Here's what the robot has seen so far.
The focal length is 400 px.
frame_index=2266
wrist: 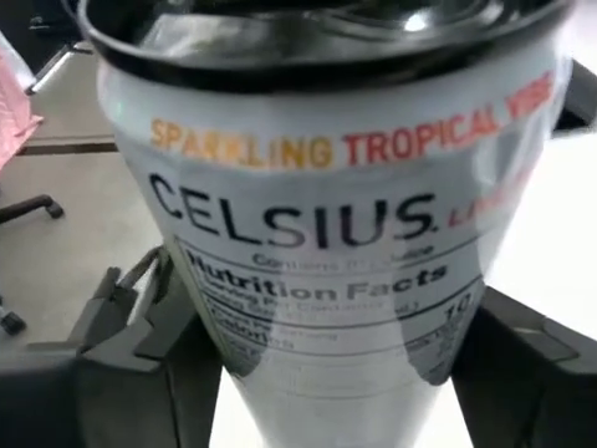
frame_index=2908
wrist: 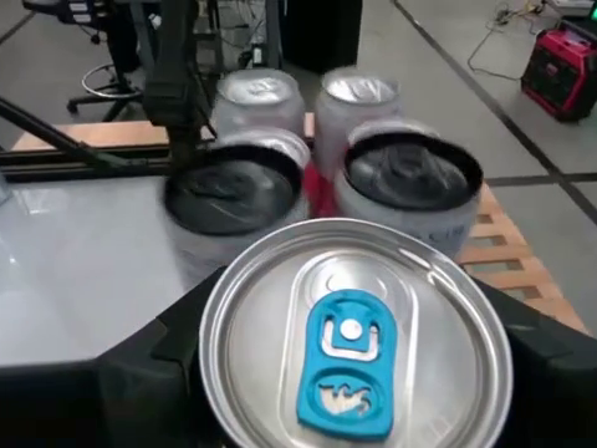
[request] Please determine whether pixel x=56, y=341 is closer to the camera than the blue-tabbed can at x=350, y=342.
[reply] No
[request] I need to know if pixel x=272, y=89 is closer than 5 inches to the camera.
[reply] No
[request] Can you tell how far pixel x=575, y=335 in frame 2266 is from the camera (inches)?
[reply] 3
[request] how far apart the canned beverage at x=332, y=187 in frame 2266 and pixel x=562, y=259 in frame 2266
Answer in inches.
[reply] 9
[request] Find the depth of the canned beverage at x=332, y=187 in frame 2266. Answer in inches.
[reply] 2
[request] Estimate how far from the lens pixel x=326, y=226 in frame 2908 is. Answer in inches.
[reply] 3
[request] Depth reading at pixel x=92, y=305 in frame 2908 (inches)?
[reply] 20
